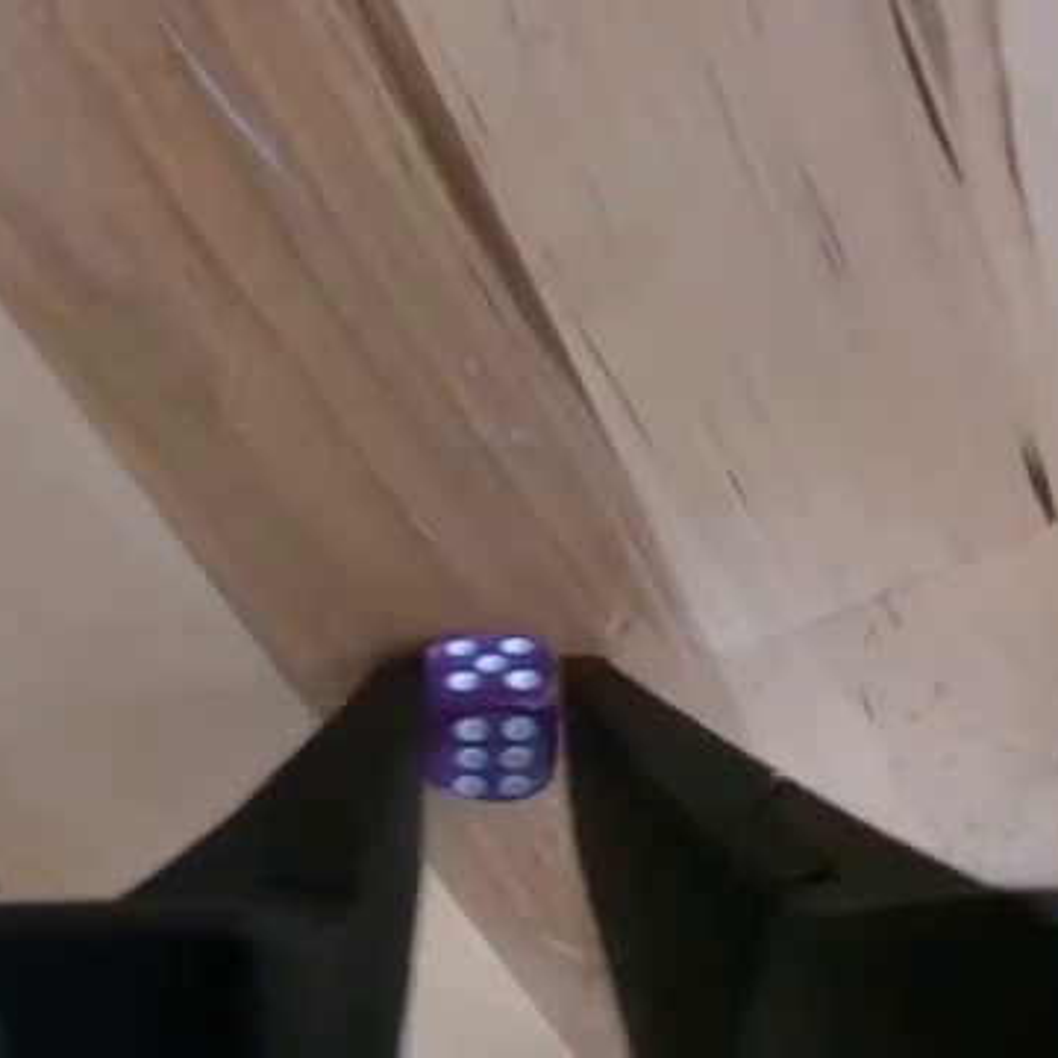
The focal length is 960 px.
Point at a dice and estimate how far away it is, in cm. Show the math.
Position in the image: (489, 665)
Opposite edges: (492, 633), (492, 800)
Size in the image = 800 - 633 = 167 px
Physical size ~ 1.8 cm
Depth = focal length * physical size / size in the image = 960 * 1.8 / 167 = 10.3 cm
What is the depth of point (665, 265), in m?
0.086
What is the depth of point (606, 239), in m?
0.085
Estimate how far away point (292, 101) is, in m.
0.080
